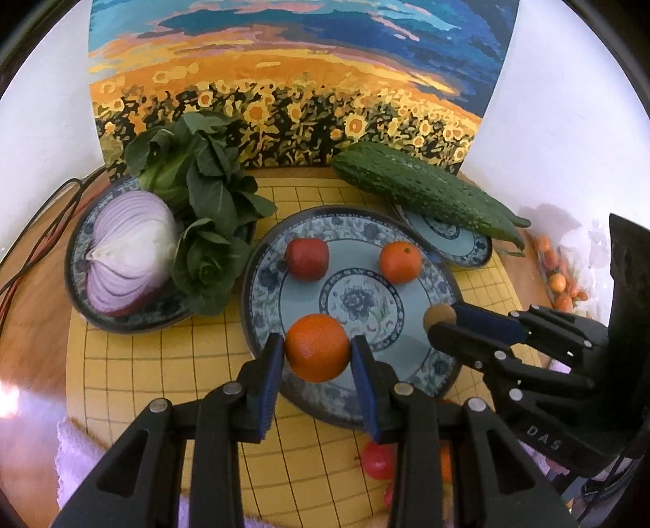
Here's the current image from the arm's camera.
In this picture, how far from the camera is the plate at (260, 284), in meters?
0.165
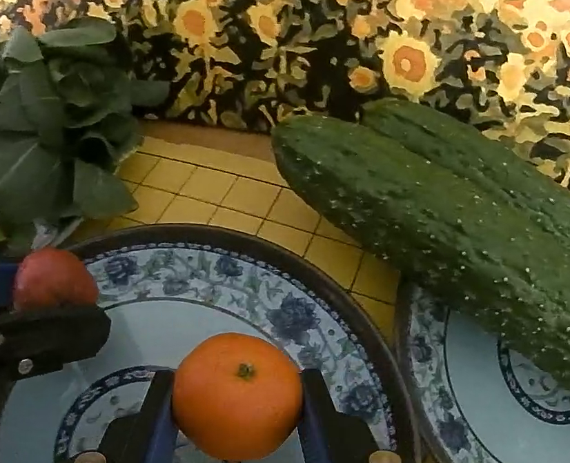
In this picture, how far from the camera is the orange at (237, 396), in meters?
0.094
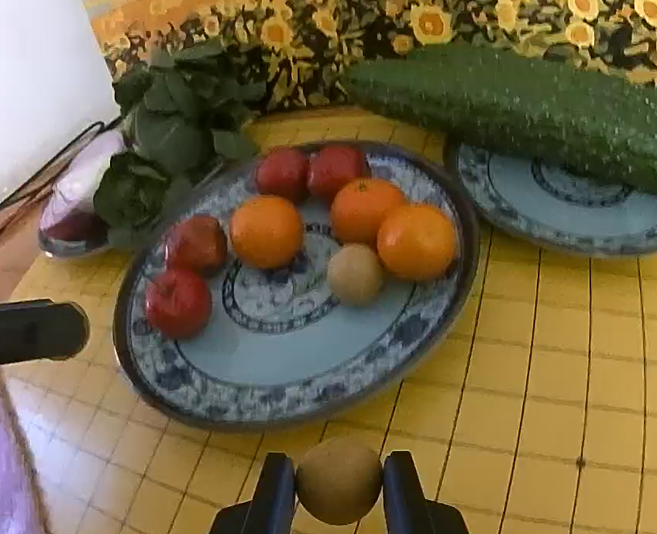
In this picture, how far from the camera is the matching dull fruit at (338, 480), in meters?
0.103
